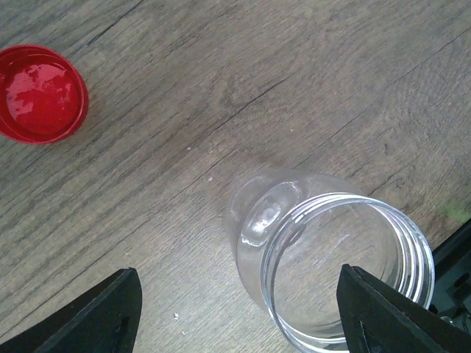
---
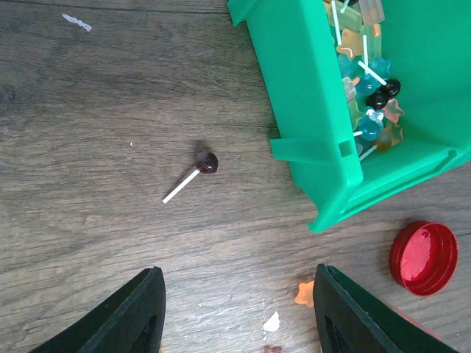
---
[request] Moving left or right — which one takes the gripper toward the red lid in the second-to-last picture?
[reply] left
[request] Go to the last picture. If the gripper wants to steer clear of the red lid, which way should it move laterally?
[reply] left
